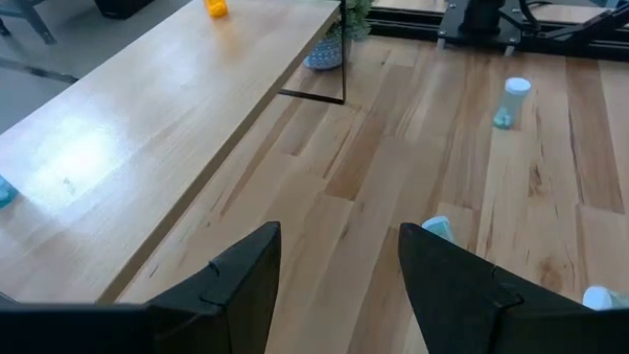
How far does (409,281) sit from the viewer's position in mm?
98

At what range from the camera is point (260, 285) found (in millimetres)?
76

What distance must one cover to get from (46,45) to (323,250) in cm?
325.8

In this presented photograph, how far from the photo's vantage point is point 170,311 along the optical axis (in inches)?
1.49

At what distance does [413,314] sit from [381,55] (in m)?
0.43

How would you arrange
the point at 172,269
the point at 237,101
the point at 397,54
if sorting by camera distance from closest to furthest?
the point at 237,101 → the point at 172,269 → the point at 397,54

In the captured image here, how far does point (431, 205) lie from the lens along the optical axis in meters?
0.37

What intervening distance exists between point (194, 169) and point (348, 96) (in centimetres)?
32.9

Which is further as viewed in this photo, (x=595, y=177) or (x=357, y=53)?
(x=357, y=53)

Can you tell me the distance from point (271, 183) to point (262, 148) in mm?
63

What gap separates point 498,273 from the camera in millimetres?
72

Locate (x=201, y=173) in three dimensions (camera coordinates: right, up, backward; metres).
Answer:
(-0.078, 0.002, -0.234)

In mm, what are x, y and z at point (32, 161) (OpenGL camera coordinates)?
(-216, 12, -258)

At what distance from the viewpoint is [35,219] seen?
22.0cm

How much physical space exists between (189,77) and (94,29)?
122.91 inches

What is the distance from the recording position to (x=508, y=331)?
0.189ft

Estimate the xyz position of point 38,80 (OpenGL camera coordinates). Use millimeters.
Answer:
(-1853, 645, -2258)

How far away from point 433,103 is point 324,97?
6.26 inches

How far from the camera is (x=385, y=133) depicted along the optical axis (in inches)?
17.82

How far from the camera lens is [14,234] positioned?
0.21 m

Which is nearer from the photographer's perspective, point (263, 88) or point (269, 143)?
point (263, 88)

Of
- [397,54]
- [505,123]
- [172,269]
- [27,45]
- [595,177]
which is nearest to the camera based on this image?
[172,269]

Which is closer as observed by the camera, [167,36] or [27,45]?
[167,36]
